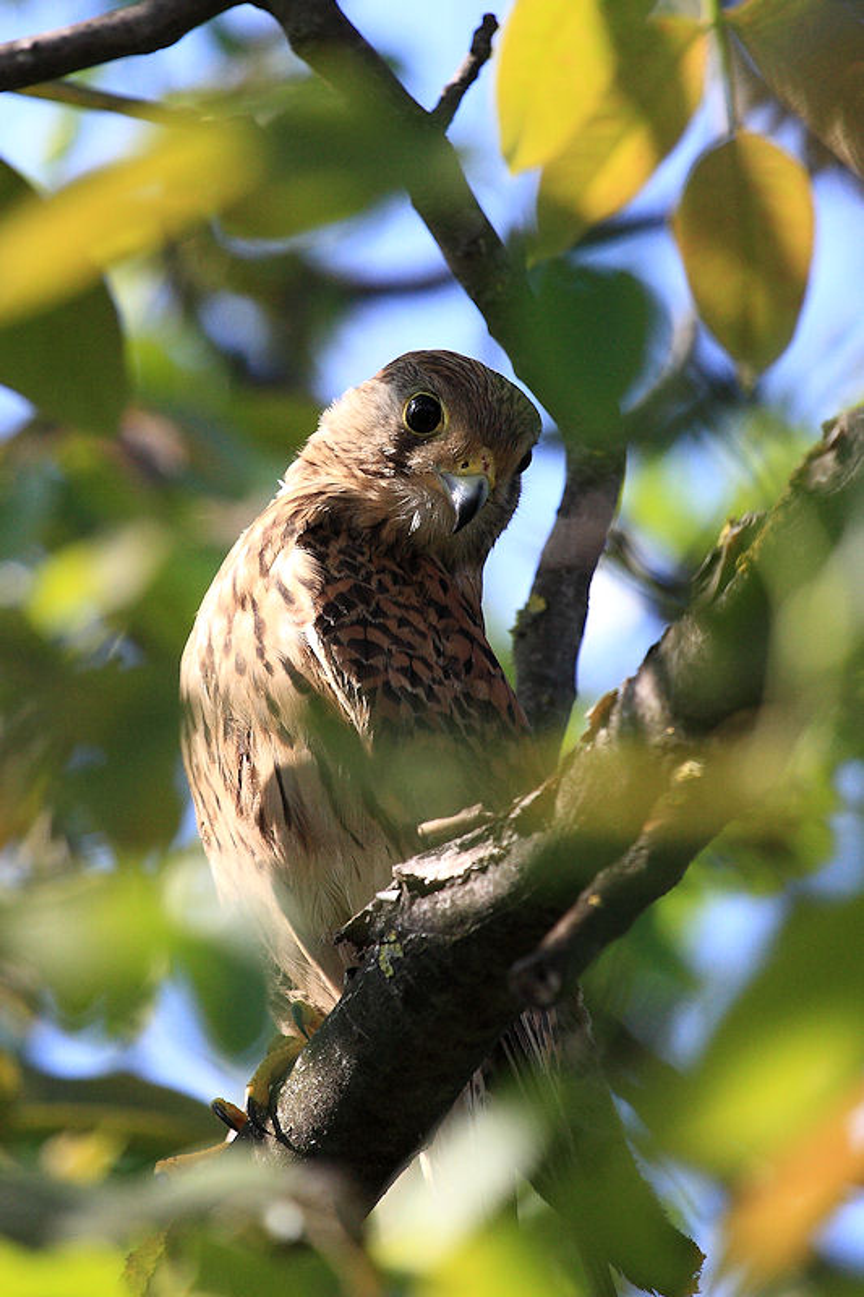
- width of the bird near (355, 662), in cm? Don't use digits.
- Eleven centimetres
